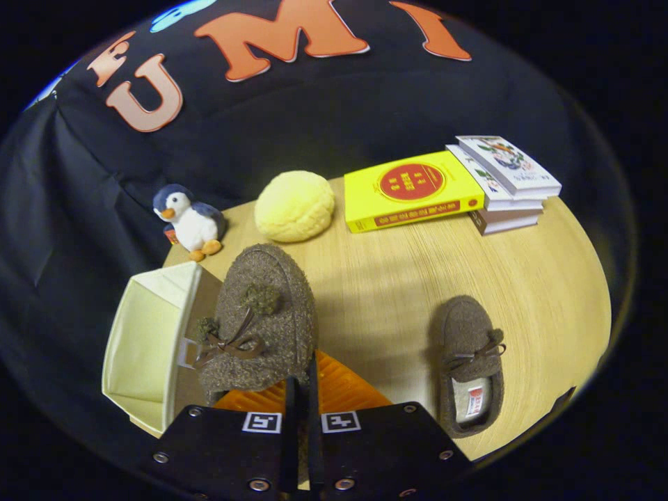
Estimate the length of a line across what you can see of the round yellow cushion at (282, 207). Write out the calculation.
Physical size ≈ 15.2 cm
Edges: (254, 207), (335, 207)
Size in the image = 335 - 254 = 81 px
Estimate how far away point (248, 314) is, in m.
0.134
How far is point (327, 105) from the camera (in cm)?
43.2
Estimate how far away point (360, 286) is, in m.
0.356
